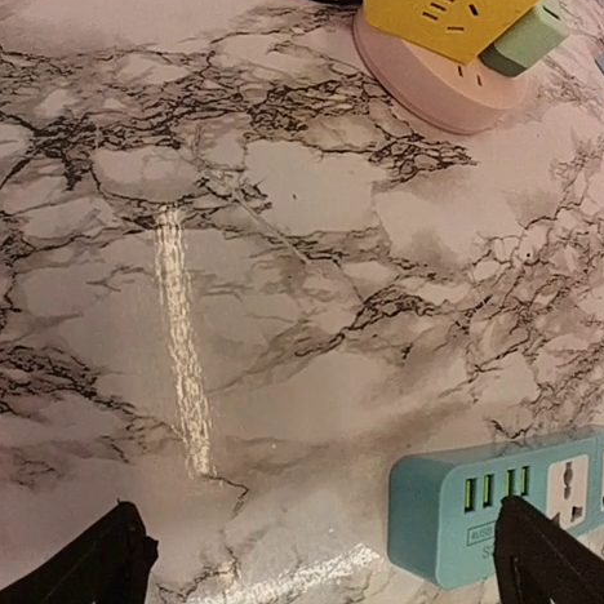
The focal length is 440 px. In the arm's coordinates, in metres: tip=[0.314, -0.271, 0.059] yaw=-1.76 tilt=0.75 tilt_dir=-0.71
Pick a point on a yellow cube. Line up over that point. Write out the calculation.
Yellow cube: pixel (453, 20)
Where the gripper would land: (257, 486)
Gap right in the picture: about 0.068 m
Gap up in the picture: about 0.184 m
Picture right, in the arm's axes = (cos(yaw), sin(yaw)) = (cos(-1.76), sin(-1.76)) = (-0.188, -0.982)
Picture up, in the arm's axes = (-sin(yaw), cos(yaw)) = (0.982, -0.188)
Move = gap right * picture right + gap up * picture up = 0.068 * (-0.188, -0.982) + 0.184 * (0.982, -0.188) = (0.168, -0.101) m
Goal = tip + move = (0.314, -0.271) + (0.168, -0.101) = (0.482, -0.372) m
Distance to move = sqrt(0.168^2 + (-0.101)^2) = 0.196 m
Lined up to begin with (within 0.02 m)? 0.196 >= 0.02, so no
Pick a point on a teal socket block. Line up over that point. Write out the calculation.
Teal socket block: pixel (538, 30)
Where the gripper would land: (257, 486)
Gap right in the picture: about 0.110 m
Gap up in the picture: about 0.189 m
Picture right, in the arm's axes = (cos(yaw), sin(yaw)) = (cos(-1.76), sin(-1.76)) = (-0.188, -0.982)
Picture up, in the arm's axes = (-sin(yaw), cos(yaw)) = (0.982, -0.188)
Move = gap right * picture right + gap up * picture up = 0.110 * (-0.188, -0.982) + 0.189 * (0.982, -0.188) = (0.165, -0.144) m
Goal = tip + move = (0.314, -0.271) + (0.165, -0.144) = (0.479, -0.415) m
Distance to move = sqrt(0.165^2 + (-0.144)^2) = 0.219 m
Lined up to begin with (within 0.02 m)? 0.219 >= 0.02, so no
